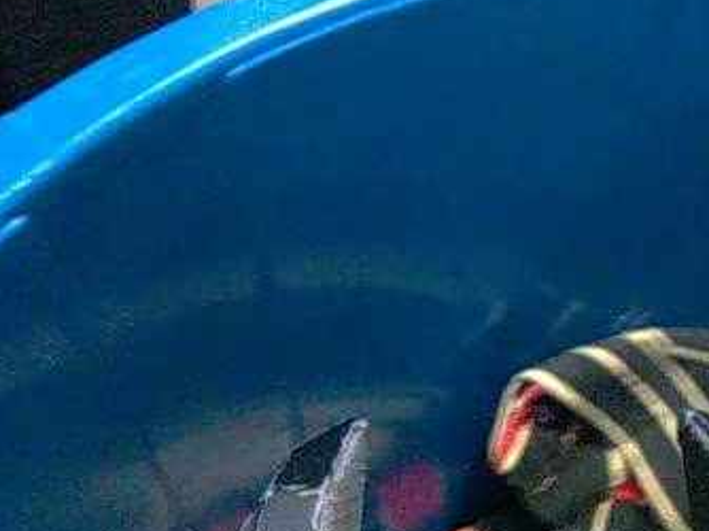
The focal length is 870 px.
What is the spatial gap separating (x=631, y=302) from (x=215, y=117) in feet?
0.440

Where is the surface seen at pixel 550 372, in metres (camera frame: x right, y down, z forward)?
(0.052, 0.029, 0.227)

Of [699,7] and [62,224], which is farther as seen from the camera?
[699,7]

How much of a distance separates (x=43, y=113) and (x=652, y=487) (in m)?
0.181

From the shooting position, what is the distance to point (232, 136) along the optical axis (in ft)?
0.479

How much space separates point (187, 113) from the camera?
5.40 inches

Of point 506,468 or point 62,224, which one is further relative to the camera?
point 506,468

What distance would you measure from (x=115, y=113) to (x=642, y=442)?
0.564 ft

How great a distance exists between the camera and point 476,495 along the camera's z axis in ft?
0.853

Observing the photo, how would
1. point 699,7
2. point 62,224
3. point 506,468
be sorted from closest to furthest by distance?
point 62,224 → point 699,7 → point 506,468

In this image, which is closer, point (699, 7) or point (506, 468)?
point (699, 7)

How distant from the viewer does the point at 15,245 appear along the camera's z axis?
119mm

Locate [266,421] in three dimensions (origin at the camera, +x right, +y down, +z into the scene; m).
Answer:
(-0.019, 0.034, 0.190)

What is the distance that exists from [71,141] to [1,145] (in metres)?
0.011

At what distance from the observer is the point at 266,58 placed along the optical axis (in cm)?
14.3

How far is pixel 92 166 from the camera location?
12.6 centimetres

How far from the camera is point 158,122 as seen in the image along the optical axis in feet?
0.437

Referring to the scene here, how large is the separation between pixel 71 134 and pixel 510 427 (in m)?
0.146

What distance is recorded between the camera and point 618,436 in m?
0.238

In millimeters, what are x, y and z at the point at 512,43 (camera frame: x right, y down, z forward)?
(31, -43, 172)

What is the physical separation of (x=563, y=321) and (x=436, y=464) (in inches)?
2.11

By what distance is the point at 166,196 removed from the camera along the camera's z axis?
140 millimetres

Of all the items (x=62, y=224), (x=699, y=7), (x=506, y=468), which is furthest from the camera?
(x=506, y=468)
